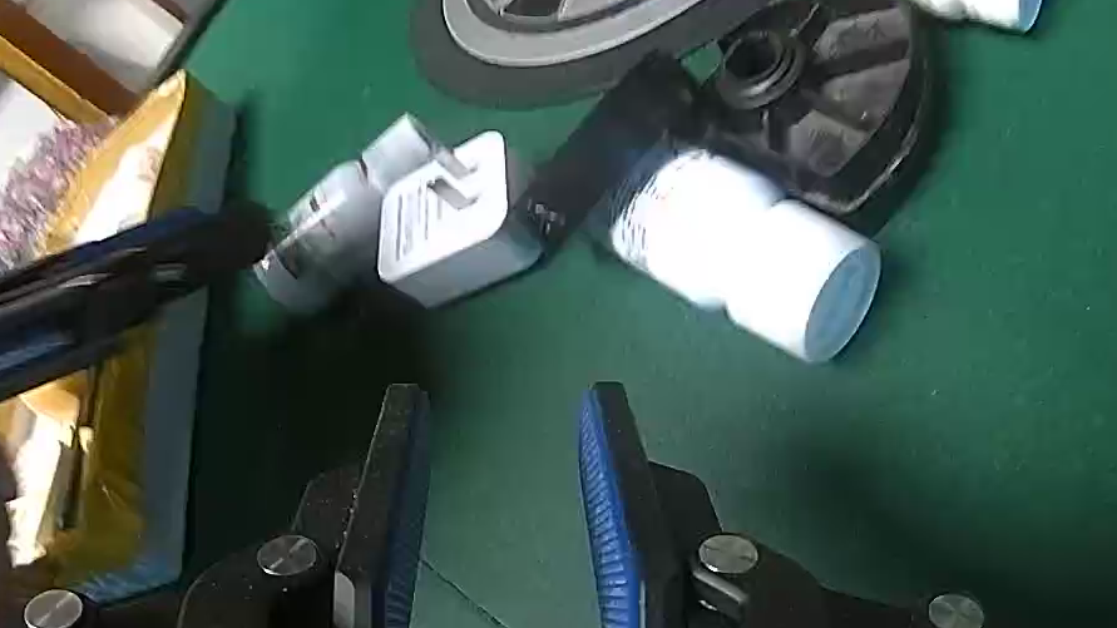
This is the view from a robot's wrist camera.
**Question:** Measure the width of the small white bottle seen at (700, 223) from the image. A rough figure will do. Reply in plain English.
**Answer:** I'd say 0.03 m.

